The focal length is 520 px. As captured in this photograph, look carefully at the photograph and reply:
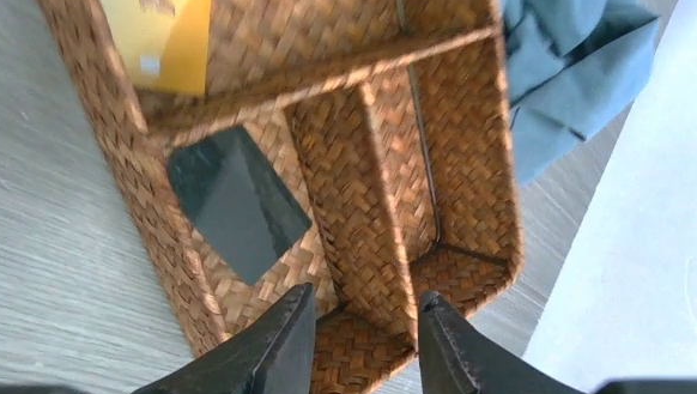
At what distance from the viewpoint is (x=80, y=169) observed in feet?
0.77

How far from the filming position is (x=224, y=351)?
9.3cm

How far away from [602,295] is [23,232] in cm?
45.9

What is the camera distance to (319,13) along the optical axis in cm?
28.7

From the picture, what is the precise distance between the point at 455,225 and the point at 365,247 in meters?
0.10

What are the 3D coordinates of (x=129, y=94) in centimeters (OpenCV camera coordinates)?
(-7.0, -3.3, 17.3)

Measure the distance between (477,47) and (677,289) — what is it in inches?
12.09

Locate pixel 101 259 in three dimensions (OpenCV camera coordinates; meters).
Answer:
(-0.115, 0.029, 0.246)

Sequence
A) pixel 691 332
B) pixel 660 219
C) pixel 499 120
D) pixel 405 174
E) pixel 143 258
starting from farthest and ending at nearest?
pixel 660 219, pixel 691 332, pixel 405 174, pixel 499 120, pixel 143 258

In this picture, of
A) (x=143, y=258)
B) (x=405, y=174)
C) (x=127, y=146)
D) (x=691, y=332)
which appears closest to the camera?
(x=127, y=146)

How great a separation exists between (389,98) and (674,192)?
0.32 metres

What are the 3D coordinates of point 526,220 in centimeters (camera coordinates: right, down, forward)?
(15.6, 2.1, 44.6)

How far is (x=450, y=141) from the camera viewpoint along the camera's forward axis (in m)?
0.33

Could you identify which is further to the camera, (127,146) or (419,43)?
(419,43)

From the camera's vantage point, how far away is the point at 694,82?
50.7 centimetres

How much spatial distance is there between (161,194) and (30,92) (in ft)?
0.27

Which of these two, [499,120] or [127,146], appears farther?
[499,120]

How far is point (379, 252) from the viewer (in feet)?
0.89

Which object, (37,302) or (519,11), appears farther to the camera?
(519,11)

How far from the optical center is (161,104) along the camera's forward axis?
24.5 cm

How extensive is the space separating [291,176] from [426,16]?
12.2 cm

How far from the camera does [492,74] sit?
28.3cm

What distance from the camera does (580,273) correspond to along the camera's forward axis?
0.49 m
